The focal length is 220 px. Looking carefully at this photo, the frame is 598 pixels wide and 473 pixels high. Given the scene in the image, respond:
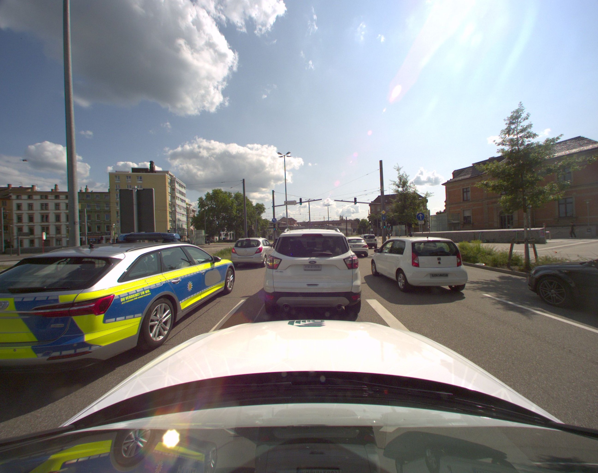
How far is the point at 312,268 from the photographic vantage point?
12.2 feet

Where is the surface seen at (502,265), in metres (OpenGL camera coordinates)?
(8.53, -1.27, -9.59)

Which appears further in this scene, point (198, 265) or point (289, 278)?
point (198, 265)

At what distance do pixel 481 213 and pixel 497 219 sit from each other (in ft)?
10.7

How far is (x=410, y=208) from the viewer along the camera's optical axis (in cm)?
1977

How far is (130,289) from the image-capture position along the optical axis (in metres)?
2.75

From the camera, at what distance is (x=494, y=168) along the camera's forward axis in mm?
8893

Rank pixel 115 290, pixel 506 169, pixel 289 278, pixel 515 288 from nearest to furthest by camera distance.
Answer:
pixel 115 290
pixel 289 278
pixel 515 288
pixel 506 169

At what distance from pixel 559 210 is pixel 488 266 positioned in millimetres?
35834

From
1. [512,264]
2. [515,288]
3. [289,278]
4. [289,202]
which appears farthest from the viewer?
[289,202]

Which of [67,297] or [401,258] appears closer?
[67,297]

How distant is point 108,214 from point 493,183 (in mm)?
88868

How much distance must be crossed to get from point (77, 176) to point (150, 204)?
7.72ft

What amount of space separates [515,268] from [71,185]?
1455 centimetres

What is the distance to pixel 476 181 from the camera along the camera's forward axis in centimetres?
970

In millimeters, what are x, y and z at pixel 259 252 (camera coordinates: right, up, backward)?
(-2090, -816, -10791)

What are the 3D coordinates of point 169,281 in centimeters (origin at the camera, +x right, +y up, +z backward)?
(-213, -73, -357)

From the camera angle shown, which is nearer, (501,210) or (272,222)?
(501,210)

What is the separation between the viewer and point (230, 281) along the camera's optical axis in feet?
20.2

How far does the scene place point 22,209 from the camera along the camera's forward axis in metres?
63.7

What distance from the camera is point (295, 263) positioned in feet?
12.3

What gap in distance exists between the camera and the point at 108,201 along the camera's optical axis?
6774 centimetres

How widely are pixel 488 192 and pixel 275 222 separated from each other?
21.7m
